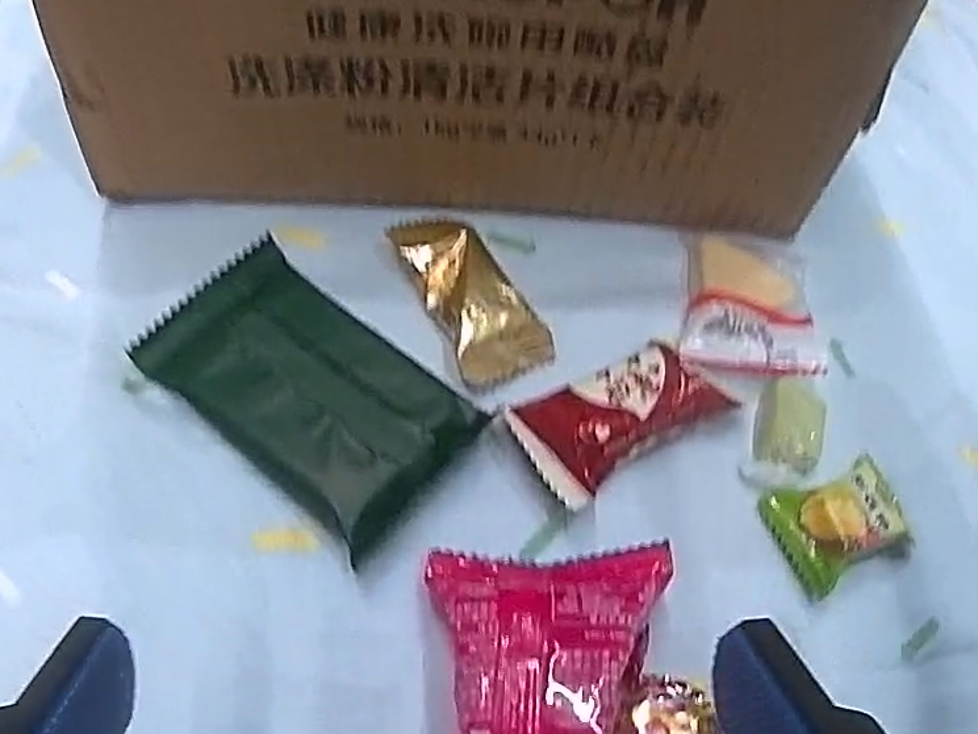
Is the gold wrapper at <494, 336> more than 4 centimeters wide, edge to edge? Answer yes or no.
no
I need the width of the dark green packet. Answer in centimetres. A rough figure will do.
approximately 5 centimeters
